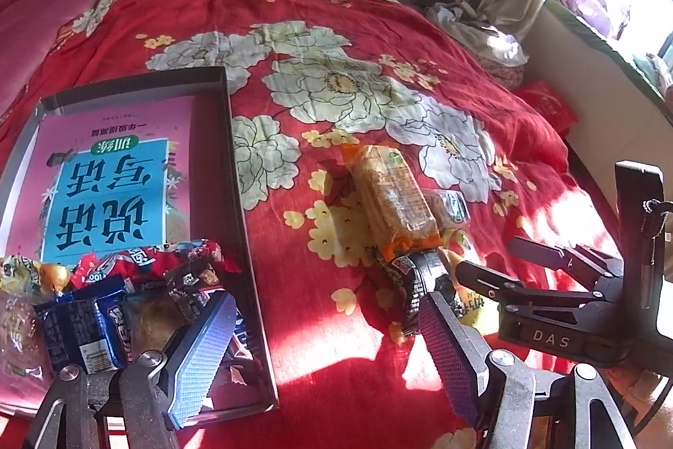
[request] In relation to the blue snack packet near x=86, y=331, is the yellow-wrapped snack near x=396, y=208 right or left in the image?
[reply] Right.
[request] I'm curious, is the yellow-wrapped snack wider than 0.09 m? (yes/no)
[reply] No.
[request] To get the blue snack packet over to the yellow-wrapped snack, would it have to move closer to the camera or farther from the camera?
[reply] Farther.
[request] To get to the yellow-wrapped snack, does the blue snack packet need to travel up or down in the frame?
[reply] Up.
